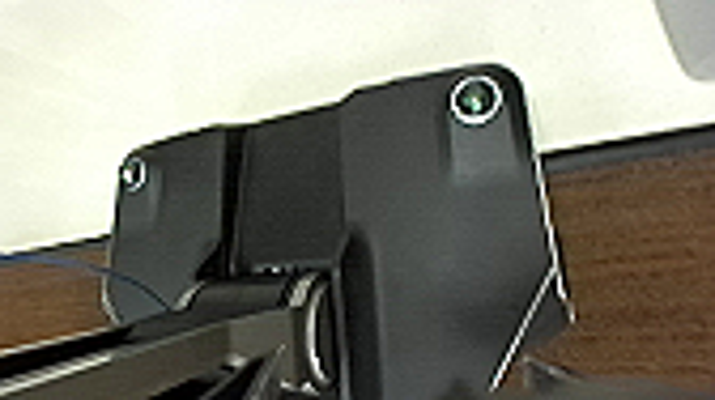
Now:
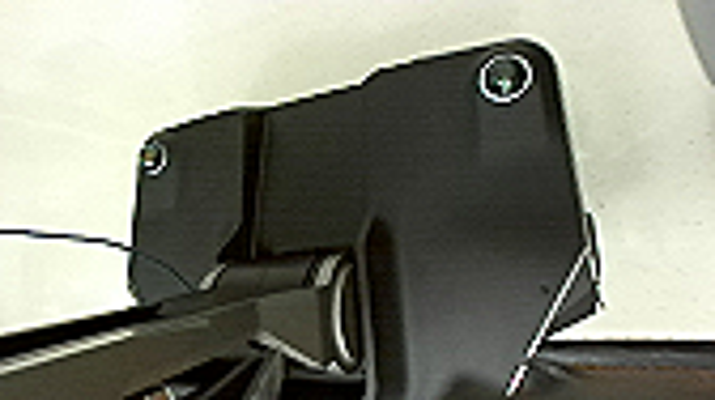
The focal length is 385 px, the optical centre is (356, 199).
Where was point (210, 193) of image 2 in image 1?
[189, 211]
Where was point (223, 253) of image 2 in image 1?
[202, 270]
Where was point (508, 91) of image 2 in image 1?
[478, 112]
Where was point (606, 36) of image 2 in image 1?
[575, 57]
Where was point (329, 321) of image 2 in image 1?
[304, 341]
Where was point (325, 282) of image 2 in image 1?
[299, 303]
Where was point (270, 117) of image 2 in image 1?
[250, 133]
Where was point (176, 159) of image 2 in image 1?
[155, 176]
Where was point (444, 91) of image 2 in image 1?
[418, 112]
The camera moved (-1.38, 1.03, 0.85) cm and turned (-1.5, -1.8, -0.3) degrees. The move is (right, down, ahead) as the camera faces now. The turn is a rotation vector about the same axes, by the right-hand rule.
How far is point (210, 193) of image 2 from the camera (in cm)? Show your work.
Same point in image 1: (189, 211)
Lens distortion: small
With the camera's turn undone = (189, 211) rotated by (1.5, 1.8, 0.3) degrees = (203, 200)
Disparity in x = 203 - 210 = -7 px, too small to triangulate
Depth by eye ≈ 58.3 cm
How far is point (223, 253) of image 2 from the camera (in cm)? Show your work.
Same point in image 1: (202, 270)
Lens distortion: small
With the camera's turn undone = (202, 270) rotated by (1.5, 1.8, 0.3) degrees = (216, 258)
Disparity in x = 216 - 223 = -7 px, too small to triangulate
Depth by eye ≈ 54.2 cm
